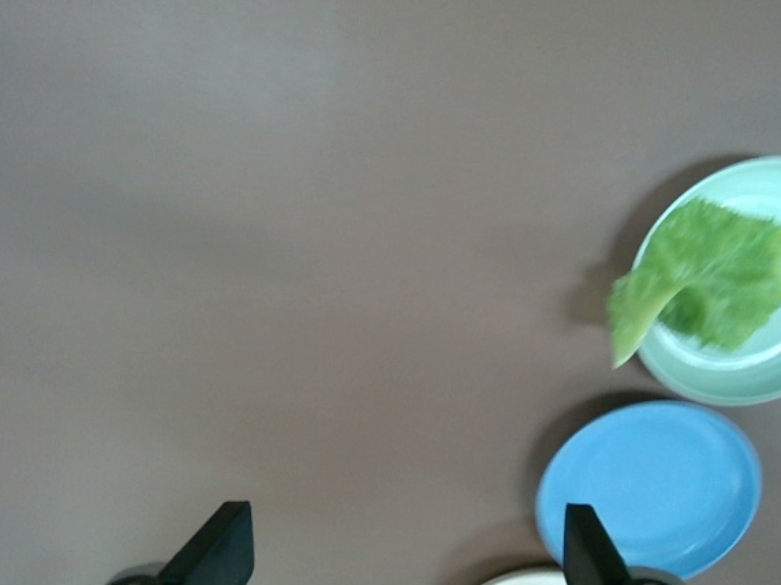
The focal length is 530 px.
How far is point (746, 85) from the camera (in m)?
0.390
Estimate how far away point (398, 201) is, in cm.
42.1
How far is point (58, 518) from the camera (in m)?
0.526
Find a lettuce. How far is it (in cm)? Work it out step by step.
Position in the image: (712, 278)
Endpoints: (687, 203), (706, 347)
Apparent size = sqrt((706 - 687)^2 + (347 - 203)^2) = 145 px
Real size ≈ 11.7 cm
Depth = focal length * real size / apparent size = 530 * 11.7 / 145 = 42.8 cm
